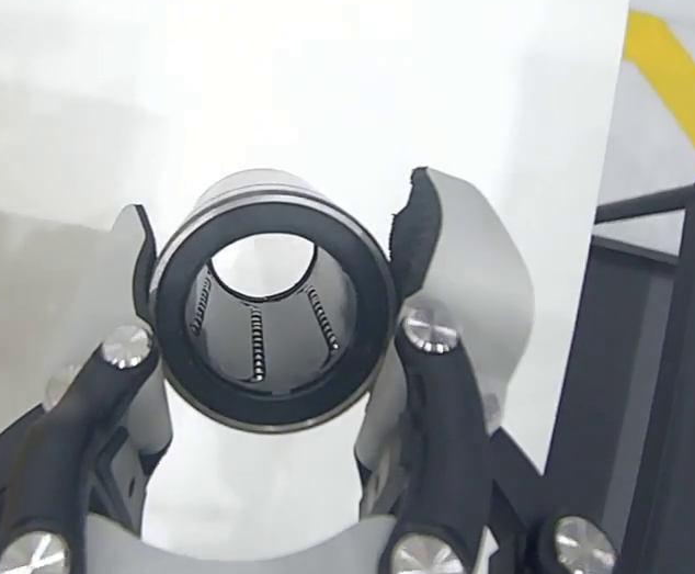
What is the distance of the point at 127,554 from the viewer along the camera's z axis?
6.1 centimetres

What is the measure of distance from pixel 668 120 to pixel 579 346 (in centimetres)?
51.8

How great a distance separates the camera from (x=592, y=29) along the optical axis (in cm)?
30.7

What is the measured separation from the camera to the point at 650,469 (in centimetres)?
55.1

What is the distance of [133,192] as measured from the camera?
0.27 metres

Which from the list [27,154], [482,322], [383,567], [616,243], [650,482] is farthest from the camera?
[616,243]

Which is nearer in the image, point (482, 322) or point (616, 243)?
point (482, 322)

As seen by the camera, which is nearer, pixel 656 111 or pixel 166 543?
pixel 166 543

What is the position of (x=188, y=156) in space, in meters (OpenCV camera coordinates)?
(-0.088, -0.071, 0.273)

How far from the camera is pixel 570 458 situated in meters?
0.96

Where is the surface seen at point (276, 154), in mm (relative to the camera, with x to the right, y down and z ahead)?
(-40, -72, 280)

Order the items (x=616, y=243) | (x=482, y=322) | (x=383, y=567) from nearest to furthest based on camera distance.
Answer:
1. (x=383, y=567)
2. (x=482, y=322)
3. (x=616, y=243)

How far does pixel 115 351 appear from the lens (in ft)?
0.27

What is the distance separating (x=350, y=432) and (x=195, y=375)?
0.659ft

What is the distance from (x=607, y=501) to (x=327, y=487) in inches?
33.27

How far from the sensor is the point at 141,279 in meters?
0.10

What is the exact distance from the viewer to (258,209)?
9.9cm

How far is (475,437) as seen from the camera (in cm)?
7.9

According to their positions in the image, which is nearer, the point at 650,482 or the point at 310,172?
the point at 310,172

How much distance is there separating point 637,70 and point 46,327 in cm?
120.1

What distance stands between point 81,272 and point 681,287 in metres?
0.56

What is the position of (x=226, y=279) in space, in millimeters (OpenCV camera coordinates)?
(-66, -3, 278)

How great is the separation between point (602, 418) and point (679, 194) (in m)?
0.50
